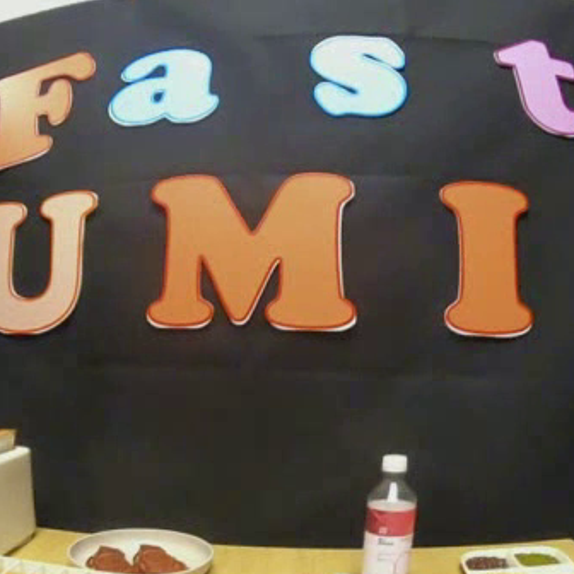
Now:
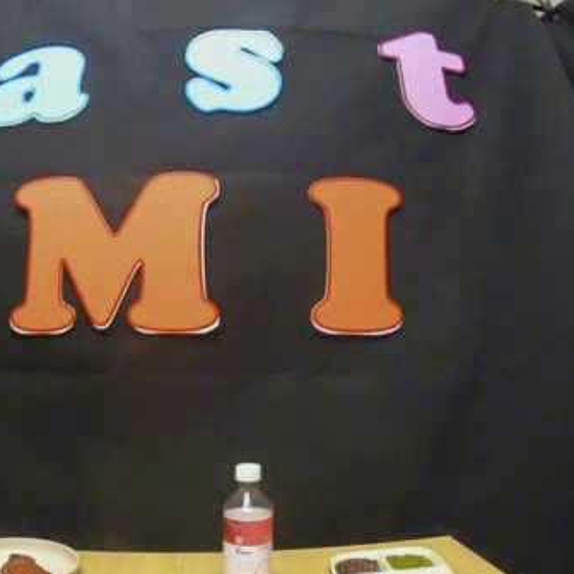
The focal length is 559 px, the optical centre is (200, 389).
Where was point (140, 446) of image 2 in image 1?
[276, 442]
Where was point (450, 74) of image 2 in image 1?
[563, 81]
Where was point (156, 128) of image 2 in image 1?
[287, 131]
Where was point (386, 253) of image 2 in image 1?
[517, 257]
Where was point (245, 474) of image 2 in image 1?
[391, 465]
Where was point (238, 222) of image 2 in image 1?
[372, 224]
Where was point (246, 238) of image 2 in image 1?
[381, 239]
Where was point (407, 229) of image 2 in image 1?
[535, 233]
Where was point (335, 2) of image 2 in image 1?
[446, 10]
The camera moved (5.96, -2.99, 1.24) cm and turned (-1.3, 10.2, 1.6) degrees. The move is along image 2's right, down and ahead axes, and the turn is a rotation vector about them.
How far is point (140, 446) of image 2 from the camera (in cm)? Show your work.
Match in image 1: (276, 442)
Lens distortion: too large to triangulate
Depth ≈ 87.9 cm
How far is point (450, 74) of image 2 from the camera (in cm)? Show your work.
Match in image 1: (563, 81)
Lens distortion: too large to triangulate
Depth ≈ 83.3 cm
